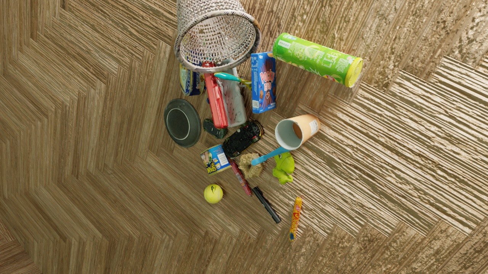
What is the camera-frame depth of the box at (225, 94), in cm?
102.9
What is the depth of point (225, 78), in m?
1.077
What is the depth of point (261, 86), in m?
0.935
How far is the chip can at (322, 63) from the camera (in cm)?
85.2
